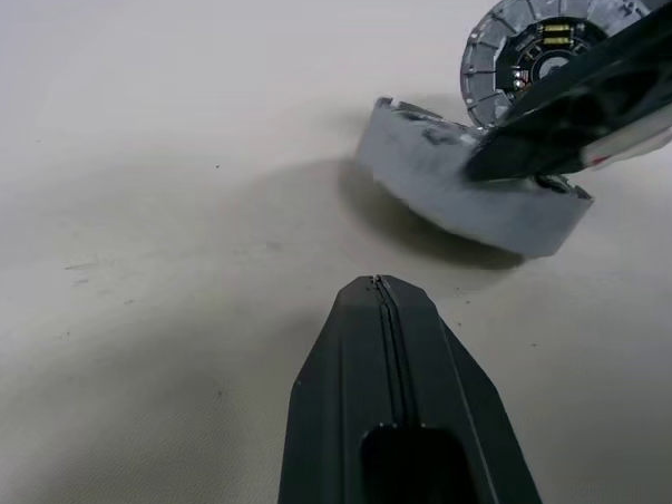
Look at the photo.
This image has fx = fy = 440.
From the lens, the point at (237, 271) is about 152 millimeters away.
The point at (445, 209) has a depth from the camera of 158 millimeters.
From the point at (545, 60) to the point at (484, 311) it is 104 millimeters.
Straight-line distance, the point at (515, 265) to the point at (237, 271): 106 millimeters.
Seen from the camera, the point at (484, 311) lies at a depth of 152 millimeters.
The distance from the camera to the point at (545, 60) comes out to 173 millimeters.
